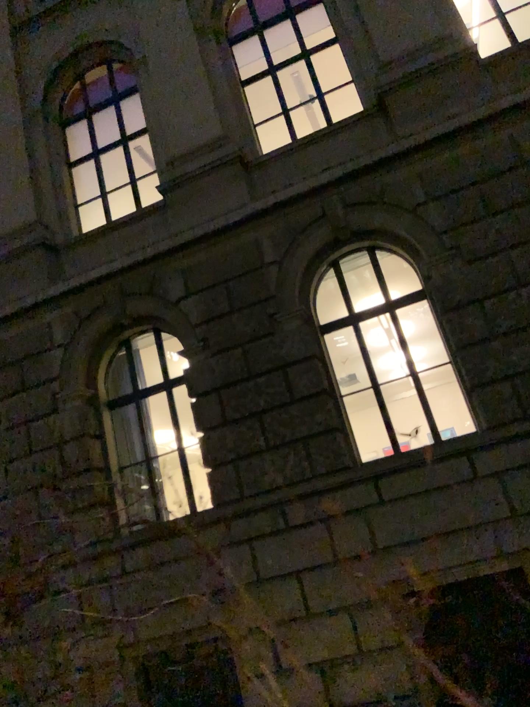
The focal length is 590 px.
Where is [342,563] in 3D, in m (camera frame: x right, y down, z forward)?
(0.15, 0.42, 1.16)

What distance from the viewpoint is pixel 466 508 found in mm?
1270

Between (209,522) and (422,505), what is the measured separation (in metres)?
0.47

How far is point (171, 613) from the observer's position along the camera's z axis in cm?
148

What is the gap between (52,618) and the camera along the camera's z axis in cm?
139

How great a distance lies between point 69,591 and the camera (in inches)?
55.2

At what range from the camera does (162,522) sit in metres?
1.35

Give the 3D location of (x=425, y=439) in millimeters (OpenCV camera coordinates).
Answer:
(404, 233, 1480)

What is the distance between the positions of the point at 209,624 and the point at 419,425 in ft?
2.31

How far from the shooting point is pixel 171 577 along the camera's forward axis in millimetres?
1434

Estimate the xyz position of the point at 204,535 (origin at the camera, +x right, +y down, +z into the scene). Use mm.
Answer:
(-134, 427, 1332)

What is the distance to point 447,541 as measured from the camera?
90 cm

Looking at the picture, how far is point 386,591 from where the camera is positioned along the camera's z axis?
3.19 ft

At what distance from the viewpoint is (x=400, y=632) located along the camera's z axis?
96 cm
